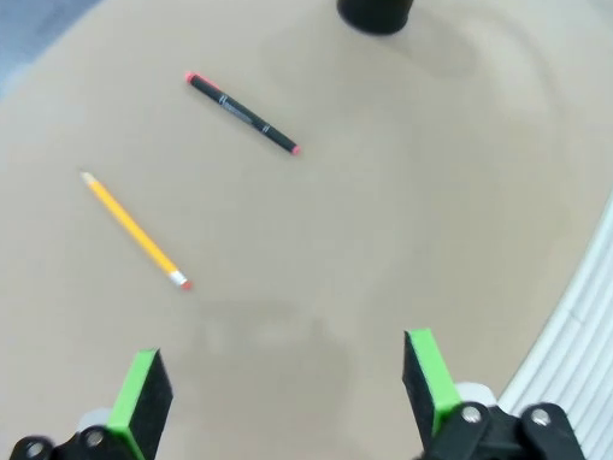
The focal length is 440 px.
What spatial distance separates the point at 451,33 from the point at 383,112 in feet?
0.47

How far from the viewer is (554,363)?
0.52 m

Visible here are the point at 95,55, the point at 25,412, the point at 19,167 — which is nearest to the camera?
the point at 25,412

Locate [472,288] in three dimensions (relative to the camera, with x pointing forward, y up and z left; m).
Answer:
(0.391, -0.055, -0.157)

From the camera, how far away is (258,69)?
42.1 centimetres

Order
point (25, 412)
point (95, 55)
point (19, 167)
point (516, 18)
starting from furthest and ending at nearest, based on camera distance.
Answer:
point (516, 18)
point (95, 55)
point (19, 167)
point (25, 412)

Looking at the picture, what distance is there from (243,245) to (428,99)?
23.9cm

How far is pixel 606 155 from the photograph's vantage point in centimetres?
43.6

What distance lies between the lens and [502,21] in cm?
46.2

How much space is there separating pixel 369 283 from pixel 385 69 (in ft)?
0.73

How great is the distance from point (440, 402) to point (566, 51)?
21.49 inches

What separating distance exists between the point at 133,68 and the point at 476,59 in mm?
377

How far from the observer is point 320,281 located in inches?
15.07

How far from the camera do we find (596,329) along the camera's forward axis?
0.53 metres

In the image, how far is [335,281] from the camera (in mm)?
384

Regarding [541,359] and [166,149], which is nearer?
[166,149]

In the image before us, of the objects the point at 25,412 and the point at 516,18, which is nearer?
the point at 25,412

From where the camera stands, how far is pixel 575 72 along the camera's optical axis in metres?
0.46

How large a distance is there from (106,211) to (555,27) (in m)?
0.58

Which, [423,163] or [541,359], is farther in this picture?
[541,359]

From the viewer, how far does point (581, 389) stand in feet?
1.68

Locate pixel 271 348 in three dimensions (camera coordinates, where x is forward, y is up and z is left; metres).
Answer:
(0.368, -0.103, 0.029)

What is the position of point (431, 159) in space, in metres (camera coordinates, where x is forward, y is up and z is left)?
(0.415, 0.069, -0.123)
